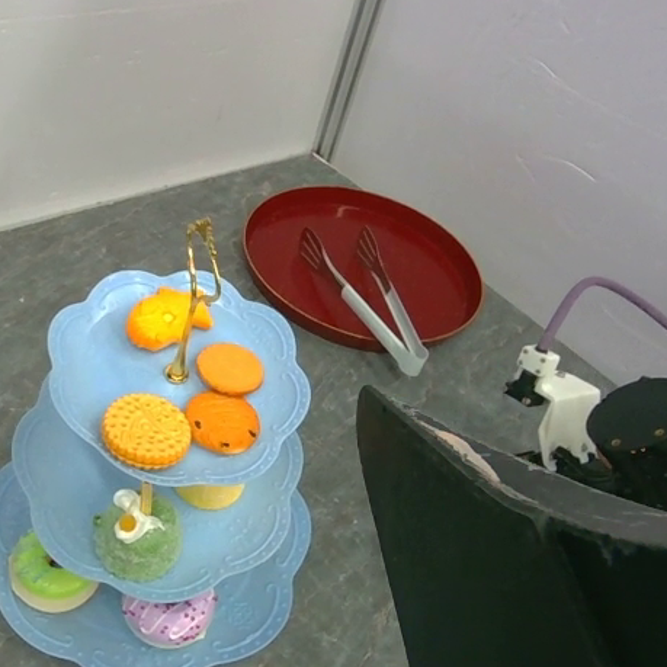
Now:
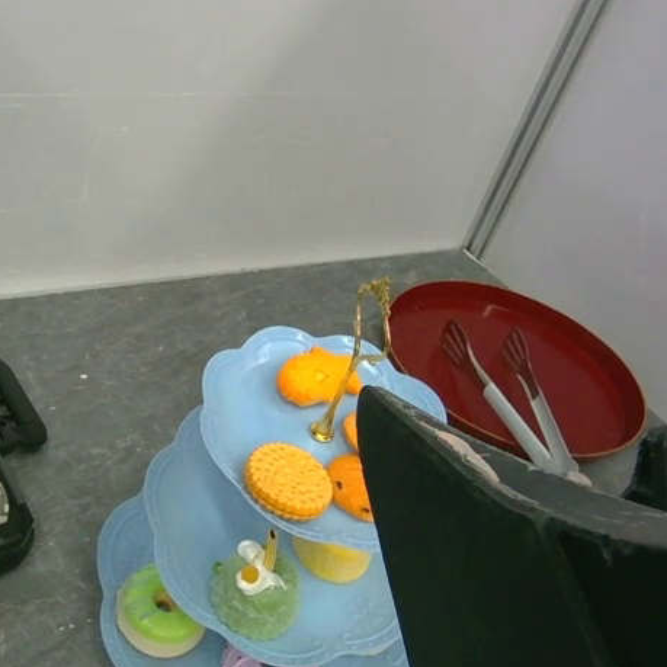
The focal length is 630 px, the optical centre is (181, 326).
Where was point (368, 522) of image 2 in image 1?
[229, 458]
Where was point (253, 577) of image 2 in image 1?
[131, 525]
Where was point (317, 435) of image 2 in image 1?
[172, 377]
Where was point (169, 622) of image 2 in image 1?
[64, 577]
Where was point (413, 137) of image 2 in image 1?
[249, 45]
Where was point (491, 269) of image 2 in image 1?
[341, 170]
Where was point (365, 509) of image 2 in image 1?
[225, 443]
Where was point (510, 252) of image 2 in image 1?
[356, 150]
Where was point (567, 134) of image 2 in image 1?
[394, 28]
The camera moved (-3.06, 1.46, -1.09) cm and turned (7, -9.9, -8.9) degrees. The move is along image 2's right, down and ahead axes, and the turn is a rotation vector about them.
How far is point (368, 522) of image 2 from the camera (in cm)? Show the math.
In image 1: (229, 458)
Lens distortion: small
With the camera's turn undone = (229, 458) rotated by (-7, 9.9, 8.9) degrees = (316, 561)
Shift in x = 316 - 368 = -52 px
Pixels from centre = 316 - 181 = 135 px
Depth = (focal length * move right - pixels from centre * move ahead) / shift = (630 * (-3.06) - 135 * (-1.09)) / (-52) = (-1927.8 - (-147.15)) / (-52) = -1780.65 / (-52) = 34.2 cm
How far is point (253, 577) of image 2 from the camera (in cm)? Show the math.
In image 1: (131, 525)
Lens distortion: small
With the camera's turn undone = (131, 525) rotated by (-7, 9.9, 8.9) degrees = (202, 610)
Shift in x = 202 - 253 = -51 px
Pixels from centre = 202 - 181 = 21 px
Depth = (focal length * move right - pixels from centre * move ahead) / shift = (630 * (-3.06) - 21 * (-1.09)) / (-51) = (-1927.8 - (-22.89)) / (-51) = -1904.91 / (-51) = 37.4 cm
